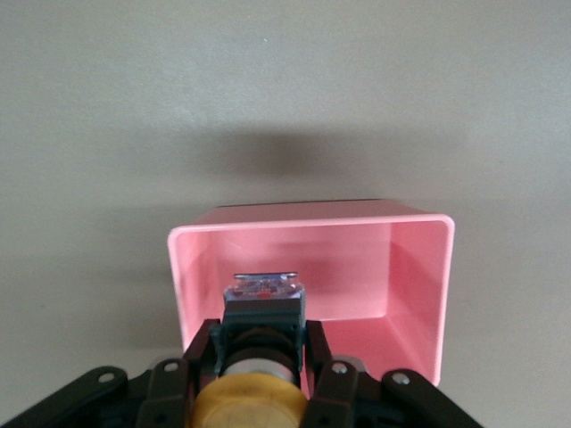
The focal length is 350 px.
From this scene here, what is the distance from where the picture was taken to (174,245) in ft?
0.54

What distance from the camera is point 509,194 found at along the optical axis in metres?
0.25

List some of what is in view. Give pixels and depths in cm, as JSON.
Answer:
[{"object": "pink box", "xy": [312, 219], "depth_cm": 17.9}, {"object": "yellow button", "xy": [244, 401], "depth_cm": 10.0}]

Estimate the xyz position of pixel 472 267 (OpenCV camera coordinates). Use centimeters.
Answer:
(14.3, 4.1, 26.6)

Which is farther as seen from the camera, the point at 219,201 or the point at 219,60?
the point at 219,201

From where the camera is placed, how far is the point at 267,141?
0.762 ft

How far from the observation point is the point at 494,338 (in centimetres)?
28.3

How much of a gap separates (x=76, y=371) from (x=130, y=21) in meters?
0.26

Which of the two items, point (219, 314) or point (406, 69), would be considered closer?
point (406, 69)

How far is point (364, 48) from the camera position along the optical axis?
0.22 metres

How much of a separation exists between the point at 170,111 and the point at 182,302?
124mm

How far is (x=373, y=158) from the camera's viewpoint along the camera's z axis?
0.24 metres

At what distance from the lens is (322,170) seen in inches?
9.42

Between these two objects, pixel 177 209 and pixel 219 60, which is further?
pixel 177 209

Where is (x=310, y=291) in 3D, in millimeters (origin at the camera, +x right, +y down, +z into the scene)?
(17, 57, 259)

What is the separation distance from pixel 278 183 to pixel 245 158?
28mm

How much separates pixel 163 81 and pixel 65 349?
213 millimetres

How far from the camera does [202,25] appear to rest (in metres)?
0.21
